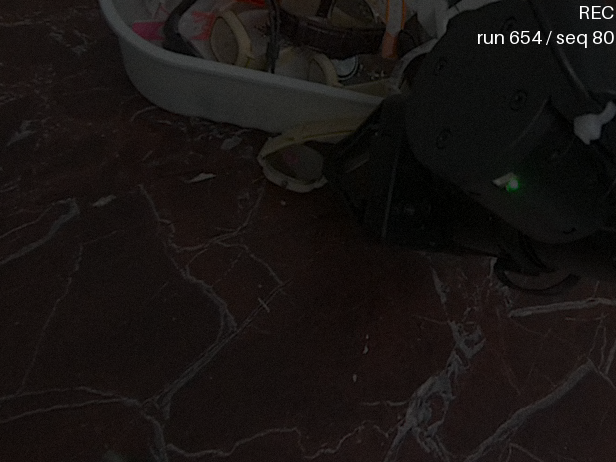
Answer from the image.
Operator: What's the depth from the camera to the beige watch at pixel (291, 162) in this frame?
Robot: 39.0 centimeters or so.
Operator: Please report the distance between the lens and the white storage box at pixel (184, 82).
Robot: Estimated at 34.9 centimeters.
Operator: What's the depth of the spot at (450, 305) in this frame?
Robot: I'd say 37.7 centimeters.
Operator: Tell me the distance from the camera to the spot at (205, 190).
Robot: Roughly 38.2 centimeters.
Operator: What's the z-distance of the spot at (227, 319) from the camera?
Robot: About 35.4 centimeters from the camera.
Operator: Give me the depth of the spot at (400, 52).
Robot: The depth is 39.1 centimeters.
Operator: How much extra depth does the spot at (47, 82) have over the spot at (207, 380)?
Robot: 5.1 centimeters more distance.
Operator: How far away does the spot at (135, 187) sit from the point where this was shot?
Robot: 37.5 centimeters, roughly.
